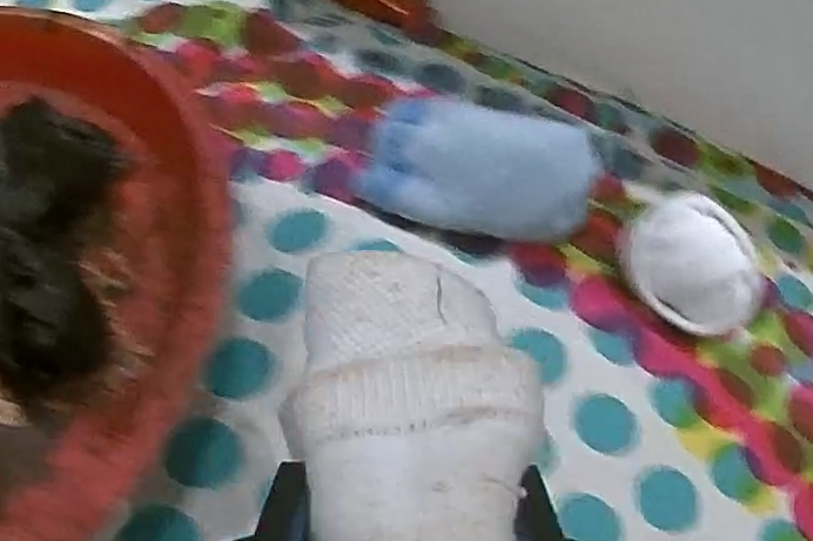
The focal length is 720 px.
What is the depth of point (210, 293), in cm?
20.5
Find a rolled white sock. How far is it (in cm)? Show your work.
Pixel: (414, 420)
Opposite edges: (290, 446), (521, 483)
Size in pixels = sqrt((521 - 290)^2 + (483 - 446)^2) = 234 px
True size ≈ 3.6 cm
Distance from the camera = focal length * true size / size in pixels = 720 * 3.6 / 234 = 11.1 cm
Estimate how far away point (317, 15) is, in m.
0.392
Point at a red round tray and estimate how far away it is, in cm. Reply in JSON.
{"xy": [138, 420], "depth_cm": 17.4}
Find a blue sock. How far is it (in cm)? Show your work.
Pixel: (478, 180)
Opposite edges: (464, 234), (493, 109)
Size in pixels = sqrt((493 - 464)^2 + (234 - 109)^2) = 128 px
True size ≈ 5.3 cm
Distance from the camera = focal length * true size / size in pixels = 720 * 5.3 / 128 = 29.8 cm
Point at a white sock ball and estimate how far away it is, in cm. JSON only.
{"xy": [696, 262], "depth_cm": 25.1}
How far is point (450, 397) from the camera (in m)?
0.110
